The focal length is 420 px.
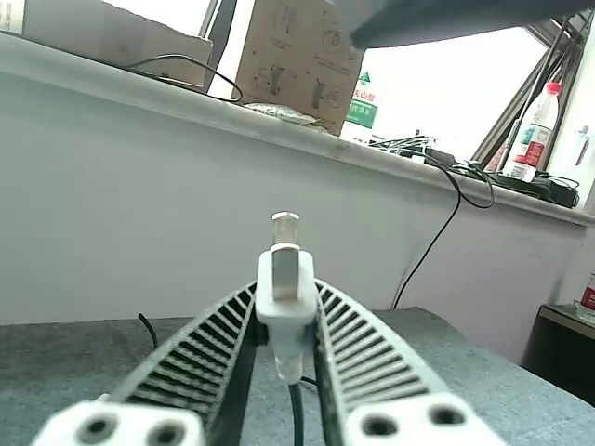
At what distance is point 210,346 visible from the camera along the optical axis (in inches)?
3.87

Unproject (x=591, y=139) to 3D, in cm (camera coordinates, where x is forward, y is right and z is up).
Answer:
(95.3, 66.8, 19.0)

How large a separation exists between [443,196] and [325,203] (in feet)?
0.856

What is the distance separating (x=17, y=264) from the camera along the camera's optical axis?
40.6 cm

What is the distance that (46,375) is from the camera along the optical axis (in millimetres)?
357

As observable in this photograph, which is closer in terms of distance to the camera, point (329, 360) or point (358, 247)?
point (329, 360)

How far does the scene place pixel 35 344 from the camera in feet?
1.300

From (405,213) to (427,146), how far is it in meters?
0.113

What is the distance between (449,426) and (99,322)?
0.464 metres

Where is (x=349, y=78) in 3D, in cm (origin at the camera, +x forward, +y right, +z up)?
(52.7, 6.5, 18.2)

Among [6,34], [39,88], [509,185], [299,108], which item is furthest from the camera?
[509,185]

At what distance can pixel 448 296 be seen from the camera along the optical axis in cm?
83.3

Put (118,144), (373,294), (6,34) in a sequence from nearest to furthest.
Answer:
(6,34) → (118,144) → (373,294)

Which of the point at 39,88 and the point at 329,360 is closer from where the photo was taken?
the point at 329,360

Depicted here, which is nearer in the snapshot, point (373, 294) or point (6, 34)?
point (6, 34)

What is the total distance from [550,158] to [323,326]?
1.097m

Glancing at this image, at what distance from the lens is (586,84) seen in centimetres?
95.9

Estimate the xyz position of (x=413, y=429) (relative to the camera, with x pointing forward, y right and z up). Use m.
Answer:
(0.071, 0.019, -0.035)

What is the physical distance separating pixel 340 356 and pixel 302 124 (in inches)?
16.12

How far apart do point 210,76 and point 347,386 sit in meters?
0.416

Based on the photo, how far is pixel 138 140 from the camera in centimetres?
43.3

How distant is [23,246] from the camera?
40.4 centimetres

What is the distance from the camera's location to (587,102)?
95.7 cm
